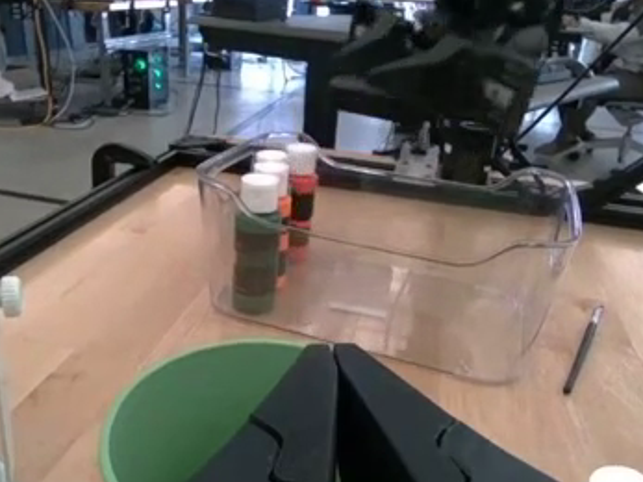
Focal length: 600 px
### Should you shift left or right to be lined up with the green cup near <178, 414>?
Left.

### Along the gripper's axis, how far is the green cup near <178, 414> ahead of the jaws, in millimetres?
64 millimeters.

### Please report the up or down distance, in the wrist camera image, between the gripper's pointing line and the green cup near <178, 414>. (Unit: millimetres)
55 millimeters down.

